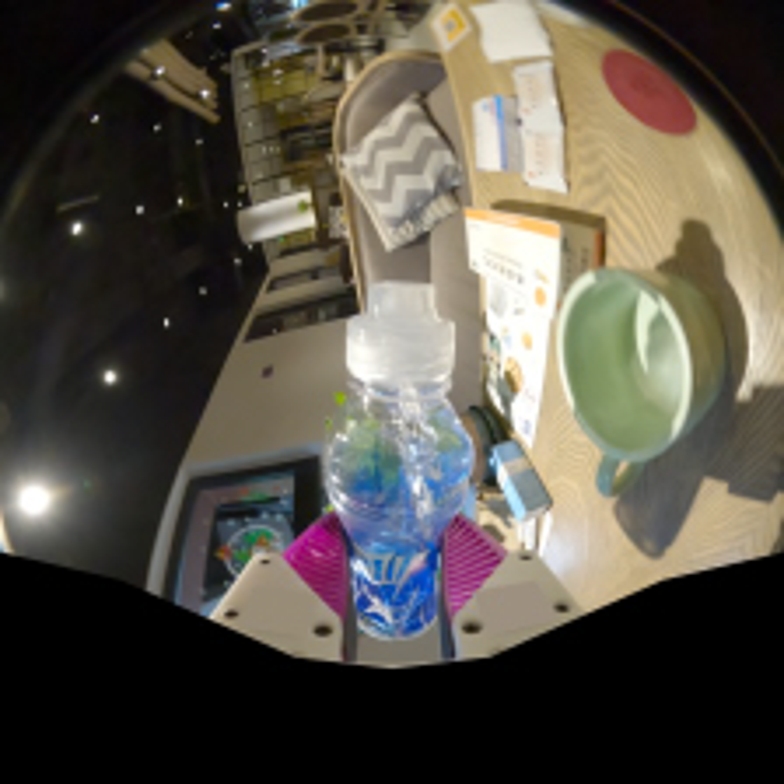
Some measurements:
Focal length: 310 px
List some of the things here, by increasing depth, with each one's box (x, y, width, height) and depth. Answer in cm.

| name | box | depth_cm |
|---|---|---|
| small blue box | [490, 441, 63, 81] | 35.6 |
| chevron patterned pillow | [340, 94, 122, 158] | 82.2 |

